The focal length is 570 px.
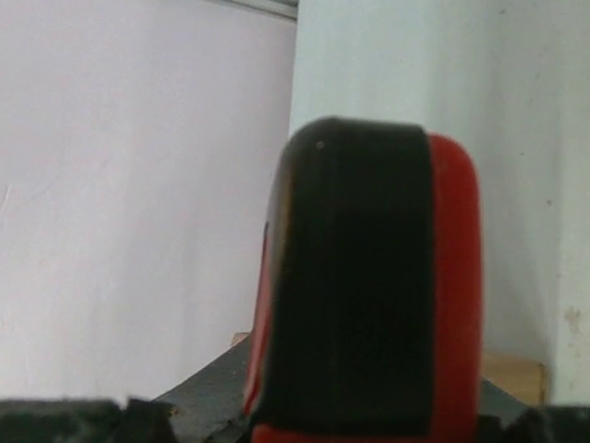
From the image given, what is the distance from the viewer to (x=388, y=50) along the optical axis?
51.1cm

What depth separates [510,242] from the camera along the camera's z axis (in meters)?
0.318

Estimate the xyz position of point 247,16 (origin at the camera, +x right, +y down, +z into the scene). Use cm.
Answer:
(-6.8, -30.2, 85.0)

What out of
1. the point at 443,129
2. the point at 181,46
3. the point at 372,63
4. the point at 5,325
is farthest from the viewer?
the point at 181,46

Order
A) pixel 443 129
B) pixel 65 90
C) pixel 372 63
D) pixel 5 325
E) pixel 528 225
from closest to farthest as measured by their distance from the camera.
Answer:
pixel 528 225 → pixel 443 129 → pixel 372 63 → pixel 5 325 → pixel 65 90

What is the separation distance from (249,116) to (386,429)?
0.798 m

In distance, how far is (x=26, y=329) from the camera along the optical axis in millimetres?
704

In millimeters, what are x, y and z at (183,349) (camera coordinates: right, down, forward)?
(-147, 170, 760)

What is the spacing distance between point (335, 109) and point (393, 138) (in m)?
0.570

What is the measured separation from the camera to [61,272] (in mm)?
724

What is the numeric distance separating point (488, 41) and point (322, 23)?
1.198ft

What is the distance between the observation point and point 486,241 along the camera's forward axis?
1.112 ft

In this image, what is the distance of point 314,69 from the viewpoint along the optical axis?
704 mm

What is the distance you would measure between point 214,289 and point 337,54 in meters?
0.353

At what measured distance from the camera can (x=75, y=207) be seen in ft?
2.424

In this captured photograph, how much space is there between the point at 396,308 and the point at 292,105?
739 millimetres

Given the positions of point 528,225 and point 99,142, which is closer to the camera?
point 528,225

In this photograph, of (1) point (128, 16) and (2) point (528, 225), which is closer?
(2) point (528, 225)

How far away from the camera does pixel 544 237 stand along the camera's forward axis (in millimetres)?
292

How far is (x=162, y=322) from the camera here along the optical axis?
0.756 metres

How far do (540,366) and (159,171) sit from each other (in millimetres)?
605

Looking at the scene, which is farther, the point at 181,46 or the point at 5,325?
the point at 181,46

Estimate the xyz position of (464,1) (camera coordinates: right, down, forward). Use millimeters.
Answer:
(122, -157, 400)
